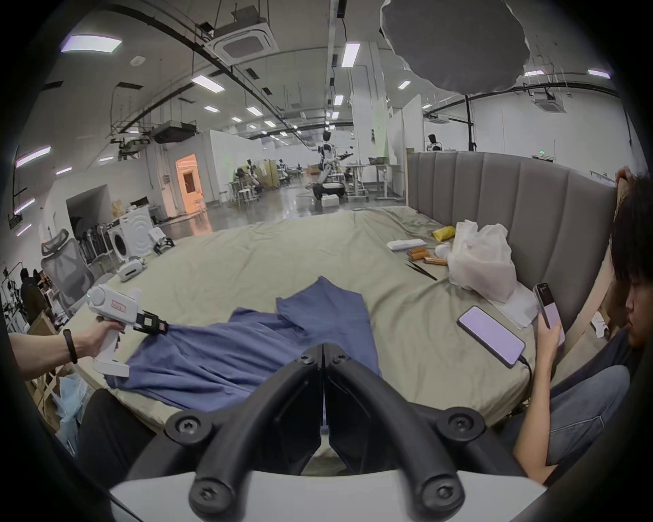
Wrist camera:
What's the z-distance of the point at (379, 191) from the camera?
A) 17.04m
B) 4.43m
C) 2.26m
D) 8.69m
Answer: B)
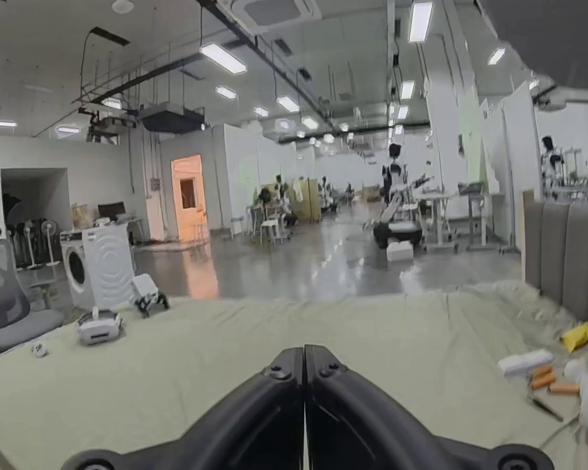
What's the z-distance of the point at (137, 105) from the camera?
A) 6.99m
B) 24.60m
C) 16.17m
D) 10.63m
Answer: A)
